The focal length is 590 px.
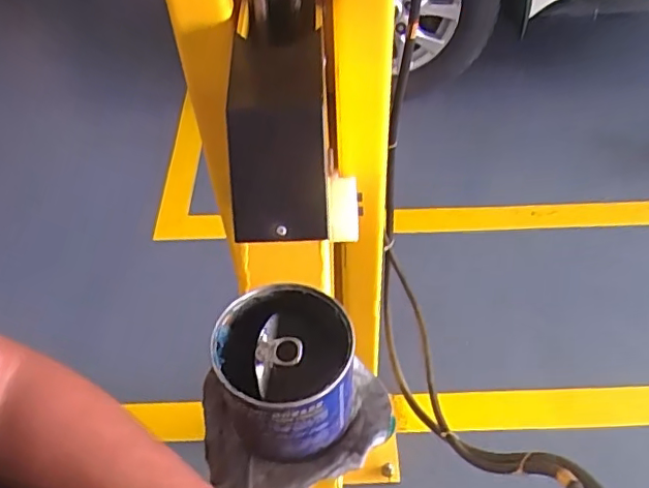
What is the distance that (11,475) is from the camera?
1.134 ft

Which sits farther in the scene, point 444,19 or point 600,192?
point 600,192

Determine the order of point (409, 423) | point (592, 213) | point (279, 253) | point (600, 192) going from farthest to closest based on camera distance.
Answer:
point (600, 192) → point (592, 213) → point (409, 423) → point (279, 253)

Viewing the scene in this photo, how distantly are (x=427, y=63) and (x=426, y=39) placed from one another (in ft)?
0.406

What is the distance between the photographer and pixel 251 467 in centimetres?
45.2

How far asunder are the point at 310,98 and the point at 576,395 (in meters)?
1.285

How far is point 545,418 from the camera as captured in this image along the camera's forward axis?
4.958ft

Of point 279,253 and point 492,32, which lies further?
point 492,32

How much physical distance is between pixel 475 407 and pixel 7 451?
136.4 centimetres

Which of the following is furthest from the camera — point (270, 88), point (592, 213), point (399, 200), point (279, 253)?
point (399, 200)

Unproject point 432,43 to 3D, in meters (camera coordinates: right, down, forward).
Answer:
(0.391, -0.723, 2.140)

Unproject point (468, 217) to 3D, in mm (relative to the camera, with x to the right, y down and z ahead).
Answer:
(474, -87, 1943)

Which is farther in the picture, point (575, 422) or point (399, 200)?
point (399, 200)

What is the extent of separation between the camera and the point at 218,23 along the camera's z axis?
0.604 m

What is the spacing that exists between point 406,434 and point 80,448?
122.2 centimetres

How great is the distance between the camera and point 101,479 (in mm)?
339

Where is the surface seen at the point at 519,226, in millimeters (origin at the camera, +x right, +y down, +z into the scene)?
(638, -56, 1938)

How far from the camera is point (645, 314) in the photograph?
190.9 cm

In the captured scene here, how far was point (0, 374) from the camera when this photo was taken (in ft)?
1.173

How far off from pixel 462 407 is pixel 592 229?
0.773 meters

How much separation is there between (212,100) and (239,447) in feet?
1.177

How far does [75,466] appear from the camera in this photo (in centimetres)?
34.2

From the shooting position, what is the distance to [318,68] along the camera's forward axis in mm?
568
